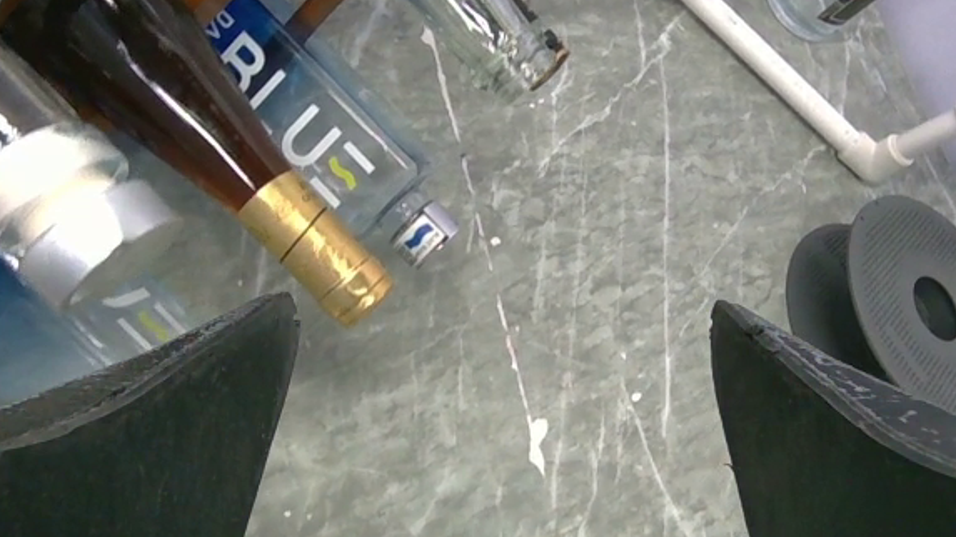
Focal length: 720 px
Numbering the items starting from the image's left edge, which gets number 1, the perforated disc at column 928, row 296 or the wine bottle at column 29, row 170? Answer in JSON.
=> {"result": "the wine bottle"}
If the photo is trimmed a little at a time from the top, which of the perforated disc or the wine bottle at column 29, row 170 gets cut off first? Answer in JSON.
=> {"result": "the wine bottle"}
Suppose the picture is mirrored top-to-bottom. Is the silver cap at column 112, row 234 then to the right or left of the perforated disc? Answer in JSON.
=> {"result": "left"}
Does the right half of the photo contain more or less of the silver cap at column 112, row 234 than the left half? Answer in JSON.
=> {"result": "less"}
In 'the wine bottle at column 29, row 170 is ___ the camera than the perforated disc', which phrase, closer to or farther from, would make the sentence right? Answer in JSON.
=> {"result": "closer to"}
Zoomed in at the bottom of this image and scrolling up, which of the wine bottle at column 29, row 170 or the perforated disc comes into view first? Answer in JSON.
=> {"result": "the perforated disc"}
